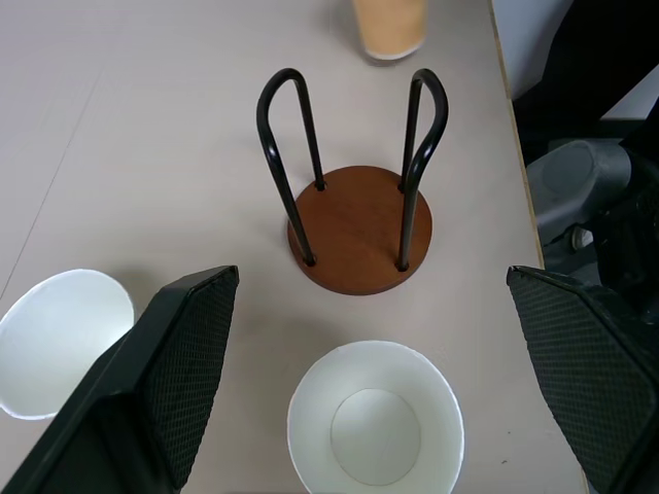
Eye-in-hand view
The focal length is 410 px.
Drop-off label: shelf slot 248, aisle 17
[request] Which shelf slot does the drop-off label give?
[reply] The label gives shelf slot 248.
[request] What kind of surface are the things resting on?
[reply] A pale, light-coloured tabletop
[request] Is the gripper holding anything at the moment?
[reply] No, nothing
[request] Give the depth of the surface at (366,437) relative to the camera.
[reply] Approximately 236 mm
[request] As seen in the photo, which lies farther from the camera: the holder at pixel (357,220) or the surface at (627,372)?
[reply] The holder at pixel (357,220)
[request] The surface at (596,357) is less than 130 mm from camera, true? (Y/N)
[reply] Y
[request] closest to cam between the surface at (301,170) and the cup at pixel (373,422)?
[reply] The cup at pixel (373,422)
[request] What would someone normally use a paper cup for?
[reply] It is normally used for holding a drink.
